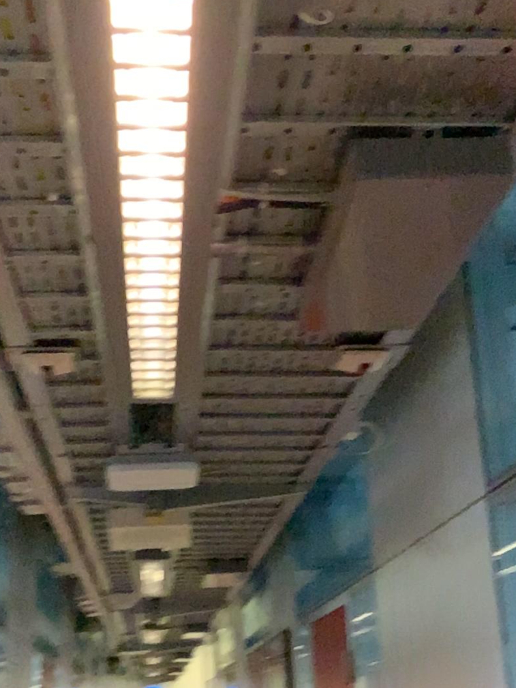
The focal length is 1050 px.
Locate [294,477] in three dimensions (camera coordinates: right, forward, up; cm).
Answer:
(10, 293, -37)

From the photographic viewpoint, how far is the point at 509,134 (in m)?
1.20

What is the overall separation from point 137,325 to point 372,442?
1.91 m

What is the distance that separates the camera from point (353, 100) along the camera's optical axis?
3.82 ft

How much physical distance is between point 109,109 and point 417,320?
2.59ft

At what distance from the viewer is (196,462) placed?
2638 mm

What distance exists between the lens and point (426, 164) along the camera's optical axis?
120 cm

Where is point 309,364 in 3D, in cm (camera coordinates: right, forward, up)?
(10, 204, -4)

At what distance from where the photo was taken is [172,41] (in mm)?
925

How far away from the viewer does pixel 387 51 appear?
1.08 m

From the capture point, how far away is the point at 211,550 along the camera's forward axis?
12.9 feet

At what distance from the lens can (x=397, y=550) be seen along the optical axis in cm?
324

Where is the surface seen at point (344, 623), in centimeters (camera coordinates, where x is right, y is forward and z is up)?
(35, 424, -114)

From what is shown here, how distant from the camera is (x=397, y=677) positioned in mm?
3291
